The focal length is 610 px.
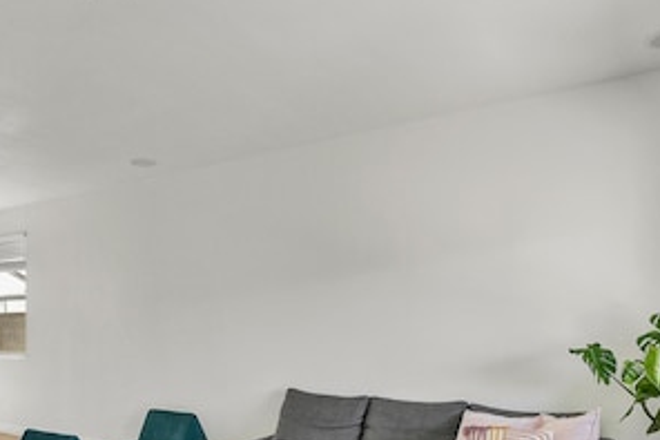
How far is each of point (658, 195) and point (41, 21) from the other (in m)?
3.42

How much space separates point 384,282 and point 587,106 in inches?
62.9

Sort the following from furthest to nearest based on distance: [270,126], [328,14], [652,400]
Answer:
[270,126]
[652,400]
[328,14]

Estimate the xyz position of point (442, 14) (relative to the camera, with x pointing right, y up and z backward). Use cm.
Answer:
(47, 91, -317)

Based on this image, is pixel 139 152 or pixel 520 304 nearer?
pixel 520 304

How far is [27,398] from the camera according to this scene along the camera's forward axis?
6271 millimetres

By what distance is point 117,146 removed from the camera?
4.76 meters

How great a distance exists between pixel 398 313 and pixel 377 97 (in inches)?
57.6

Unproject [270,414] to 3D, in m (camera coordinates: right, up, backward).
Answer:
(-0.49, -1.59, -4.81)

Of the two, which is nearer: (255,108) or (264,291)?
(255,108)

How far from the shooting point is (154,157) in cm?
511

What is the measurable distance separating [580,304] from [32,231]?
5.48 metres

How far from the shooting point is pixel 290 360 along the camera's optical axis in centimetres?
479

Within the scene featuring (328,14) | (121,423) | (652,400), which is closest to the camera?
(328,14)

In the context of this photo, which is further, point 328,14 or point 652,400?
point 652,400

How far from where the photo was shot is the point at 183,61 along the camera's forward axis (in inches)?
135

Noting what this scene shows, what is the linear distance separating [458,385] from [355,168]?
1.72 m

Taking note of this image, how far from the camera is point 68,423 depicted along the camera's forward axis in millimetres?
5937

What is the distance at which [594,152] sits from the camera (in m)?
4.09

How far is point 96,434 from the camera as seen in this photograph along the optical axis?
18.8ft

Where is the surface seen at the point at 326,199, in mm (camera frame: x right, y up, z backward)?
(-62, 127, -4851)

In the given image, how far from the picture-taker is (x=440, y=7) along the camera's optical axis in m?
3.10

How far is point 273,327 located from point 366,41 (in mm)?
2407
